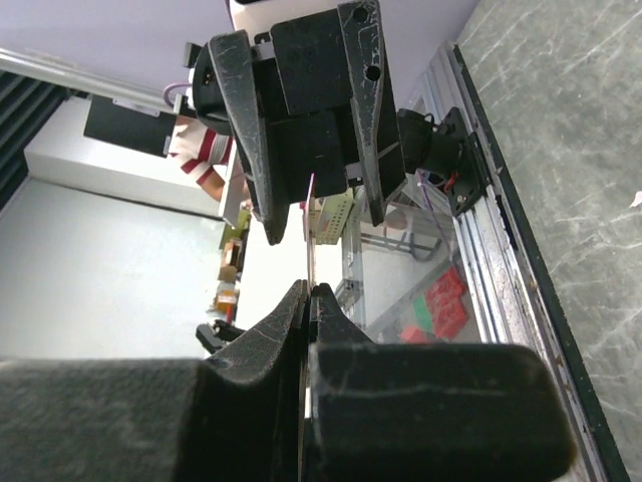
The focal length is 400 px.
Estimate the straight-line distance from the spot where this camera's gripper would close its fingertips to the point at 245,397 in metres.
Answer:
0.105

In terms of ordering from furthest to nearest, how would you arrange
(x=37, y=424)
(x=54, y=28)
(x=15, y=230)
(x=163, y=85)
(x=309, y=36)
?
(x=15, y=230) > (x=163, y=85) > (x=54, y=28) > (x=309, y=36) > (x=37, y=424)

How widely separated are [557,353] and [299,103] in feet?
1.199

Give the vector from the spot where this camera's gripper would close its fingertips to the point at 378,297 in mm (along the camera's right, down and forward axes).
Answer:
(113, 114, 717)

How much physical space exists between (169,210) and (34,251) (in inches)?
41.64

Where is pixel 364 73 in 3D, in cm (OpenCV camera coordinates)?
(1.8, -8.1, 19.5)

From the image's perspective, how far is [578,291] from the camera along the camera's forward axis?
38.1cm

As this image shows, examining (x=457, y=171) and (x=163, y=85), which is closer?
(x=457, y=171)

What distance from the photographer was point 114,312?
9.676 feet

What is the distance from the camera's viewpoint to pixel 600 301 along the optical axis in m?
0.357

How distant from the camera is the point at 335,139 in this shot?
8.67 inches

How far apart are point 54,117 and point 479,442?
3.974 meters

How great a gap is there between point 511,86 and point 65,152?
340.2 centimetres

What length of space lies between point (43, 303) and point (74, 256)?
411mm

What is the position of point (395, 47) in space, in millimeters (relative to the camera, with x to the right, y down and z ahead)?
(135, -383, 789)

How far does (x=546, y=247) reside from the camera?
43.1 cm

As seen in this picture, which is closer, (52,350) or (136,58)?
(136,58)

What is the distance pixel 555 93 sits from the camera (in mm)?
463

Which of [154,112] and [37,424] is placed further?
[154,112]

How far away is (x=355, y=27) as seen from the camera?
196 mm

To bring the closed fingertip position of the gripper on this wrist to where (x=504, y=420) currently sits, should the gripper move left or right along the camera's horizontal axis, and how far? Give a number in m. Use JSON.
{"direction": "right", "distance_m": 0.017}

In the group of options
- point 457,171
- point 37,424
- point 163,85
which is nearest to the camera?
point 37,424

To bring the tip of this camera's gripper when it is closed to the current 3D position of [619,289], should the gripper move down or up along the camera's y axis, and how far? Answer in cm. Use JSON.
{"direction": "down", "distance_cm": 2.8}

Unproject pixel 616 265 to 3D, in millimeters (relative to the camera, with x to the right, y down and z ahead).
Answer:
(258, 25, 349)

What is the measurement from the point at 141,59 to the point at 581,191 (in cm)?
80.5

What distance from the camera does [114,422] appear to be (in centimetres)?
3.0

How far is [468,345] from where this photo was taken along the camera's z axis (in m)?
0.034
